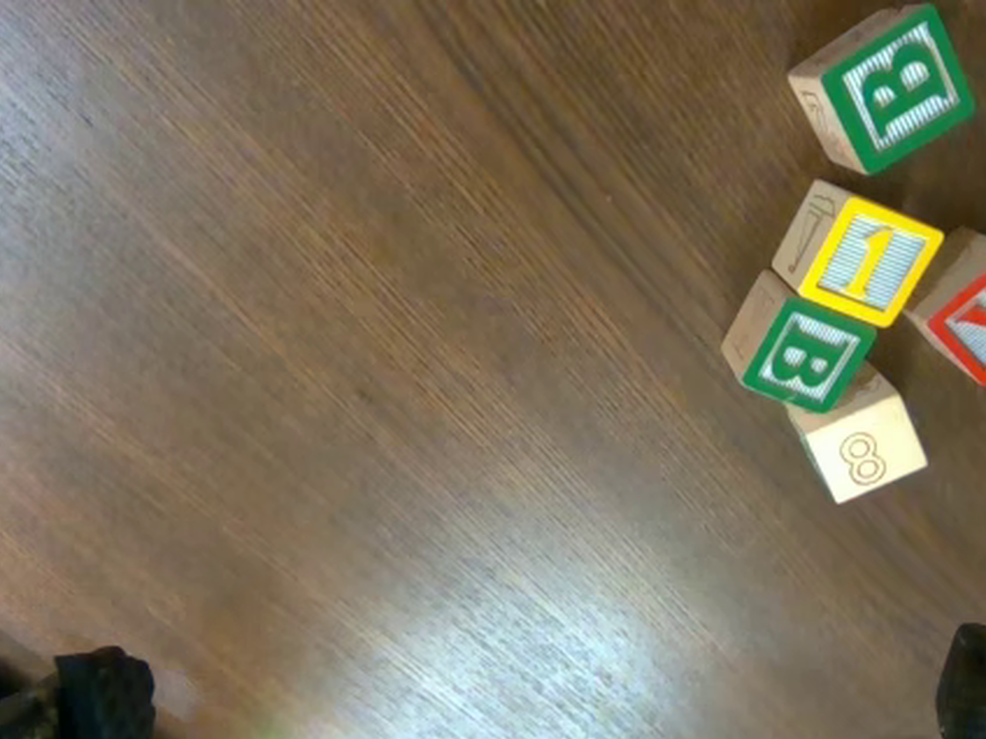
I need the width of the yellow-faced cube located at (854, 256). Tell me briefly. I'd say 0.038 meters.
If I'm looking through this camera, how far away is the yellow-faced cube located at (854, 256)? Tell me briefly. Roughly 0.208 meters from the viewpoint.
